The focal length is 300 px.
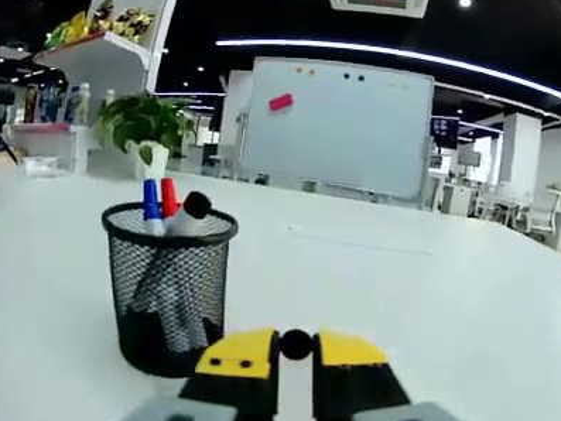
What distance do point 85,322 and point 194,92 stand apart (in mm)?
5657

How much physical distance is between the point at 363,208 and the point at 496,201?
4123 millimetres

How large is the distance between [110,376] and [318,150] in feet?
4.29

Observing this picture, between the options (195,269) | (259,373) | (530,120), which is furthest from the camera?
(530,120)

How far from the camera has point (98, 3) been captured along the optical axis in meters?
1.16

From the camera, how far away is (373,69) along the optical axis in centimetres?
122.6

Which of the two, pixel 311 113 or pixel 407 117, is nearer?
pixel 407 117

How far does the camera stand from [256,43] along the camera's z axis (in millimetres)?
3946

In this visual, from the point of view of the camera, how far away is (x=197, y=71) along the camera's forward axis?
5.07 m

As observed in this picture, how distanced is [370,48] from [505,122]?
13.232ft

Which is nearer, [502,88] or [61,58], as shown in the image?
[61,58]

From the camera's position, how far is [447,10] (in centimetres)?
230.5

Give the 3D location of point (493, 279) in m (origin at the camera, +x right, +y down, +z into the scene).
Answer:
(0.330, 0.115, 0.371)

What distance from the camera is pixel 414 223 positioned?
751 mm

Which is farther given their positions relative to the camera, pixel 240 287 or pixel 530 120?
pixel 530 120

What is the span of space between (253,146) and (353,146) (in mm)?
488

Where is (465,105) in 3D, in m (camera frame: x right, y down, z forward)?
(3.871, -2.168, 5.081)

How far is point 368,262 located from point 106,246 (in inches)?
14.66

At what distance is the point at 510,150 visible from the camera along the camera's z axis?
188.92 inches

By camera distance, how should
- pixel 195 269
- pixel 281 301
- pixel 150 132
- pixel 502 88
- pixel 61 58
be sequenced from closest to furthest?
pixel 195 269
pixel 281 301
pixel 150 132
pixel 61 58
pixel 502 88

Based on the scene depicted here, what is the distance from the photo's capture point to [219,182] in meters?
1.08

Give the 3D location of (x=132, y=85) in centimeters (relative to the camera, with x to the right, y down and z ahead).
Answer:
(-67.9, -54.5, 113.3)

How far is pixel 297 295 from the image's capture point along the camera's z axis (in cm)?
30.5
